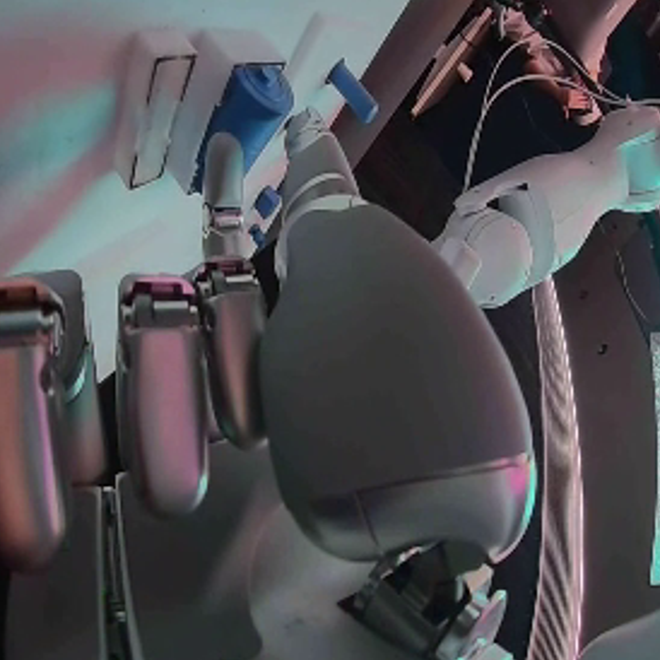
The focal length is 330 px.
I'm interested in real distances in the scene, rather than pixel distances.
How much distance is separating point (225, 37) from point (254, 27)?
0.02 metres

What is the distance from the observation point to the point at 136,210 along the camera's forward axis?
0.497 feet

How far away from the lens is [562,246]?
0.31 m

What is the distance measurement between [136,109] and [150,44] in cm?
2.2

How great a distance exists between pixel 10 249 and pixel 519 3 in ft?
3.14

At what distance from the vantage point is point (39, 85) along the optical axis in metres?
0.06

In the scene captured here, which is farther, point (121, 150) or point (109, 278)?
point (109, 278)

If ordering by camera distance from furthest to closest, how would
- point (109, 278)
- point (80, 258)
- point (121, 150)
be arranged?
point (109, 278) > point (80, 258) > point (121, 150)

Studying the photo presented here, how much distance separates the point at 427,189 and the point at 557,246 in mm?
1927

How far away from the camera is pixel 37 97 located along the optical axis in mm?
59

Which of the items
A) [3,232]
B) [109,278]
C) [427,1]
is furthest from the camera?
[427,1]

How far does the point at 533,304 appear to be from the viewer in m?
2.96

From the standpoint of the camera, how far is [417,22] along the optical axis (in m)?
0.32

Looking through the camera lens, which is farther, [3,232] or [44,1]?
[3,232]

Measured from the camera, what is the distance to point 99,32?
0.206ft

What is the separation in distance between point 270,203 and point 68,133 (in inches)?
8.68

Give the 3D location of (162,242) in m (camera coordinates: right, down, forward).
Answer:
(-0.118, -0.047, 0.205)

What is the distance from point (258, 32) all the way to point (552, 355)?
10.537 ft

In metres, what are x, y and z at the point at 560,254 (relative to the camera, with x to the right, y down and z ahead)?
(0.259, -0.054, 0.315)

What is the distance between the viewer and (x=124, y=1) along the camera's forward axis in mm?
61

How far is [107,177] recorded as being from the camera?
113 millimetres

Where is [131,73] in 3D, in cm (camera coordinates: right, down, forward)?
(-6.9, -7.0, 8.4)

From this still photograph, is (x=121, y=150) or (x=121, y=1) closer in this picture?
(x=121, y=1)
